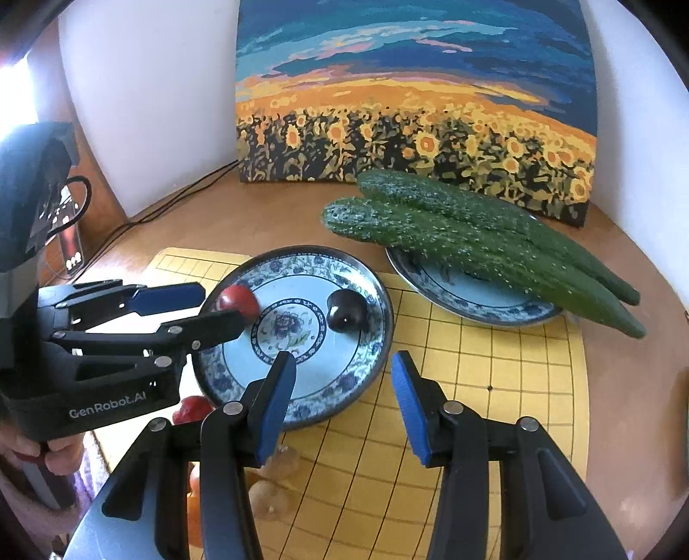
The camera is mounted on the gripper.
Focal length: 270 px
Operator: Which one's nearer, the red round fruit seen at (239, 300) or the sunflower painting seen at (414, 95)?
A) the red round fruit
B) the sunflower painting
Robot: A
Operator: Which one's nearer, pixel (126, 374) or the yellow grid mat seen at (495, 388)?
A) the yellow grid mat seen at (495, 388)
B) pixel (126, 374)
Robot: B
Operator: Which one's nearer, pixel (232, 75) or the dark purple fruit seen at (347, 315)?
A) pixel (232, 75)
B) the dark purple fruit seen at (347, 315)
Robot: B
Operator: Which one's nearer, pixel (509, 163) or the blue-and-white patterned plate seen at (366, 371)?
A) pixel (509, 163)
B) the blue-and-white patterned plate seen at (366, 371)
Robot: B
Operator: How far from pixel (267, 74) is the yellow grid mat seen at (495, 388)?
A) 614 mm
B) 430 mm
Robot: B
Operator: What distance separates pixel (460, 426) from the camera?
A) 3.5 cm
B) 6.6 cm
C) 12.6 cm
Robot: B
